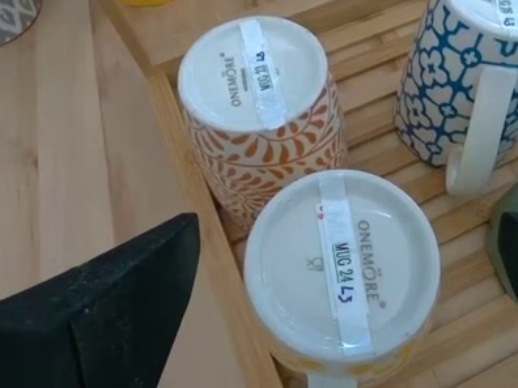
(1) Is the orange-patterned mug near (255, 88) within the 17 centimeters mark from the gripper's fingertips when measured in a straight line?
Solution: yes
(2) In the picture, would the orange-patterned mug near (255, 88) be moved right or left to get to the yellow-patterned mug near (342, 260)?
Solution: right
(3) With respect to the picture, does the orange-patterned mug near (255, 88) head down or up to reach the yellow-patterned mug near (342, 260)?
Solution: down
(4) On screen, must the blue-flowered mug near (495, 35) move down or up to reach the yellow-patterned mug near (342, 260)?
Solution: down
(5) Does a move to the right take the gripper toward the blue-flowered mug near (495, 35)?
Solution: yes
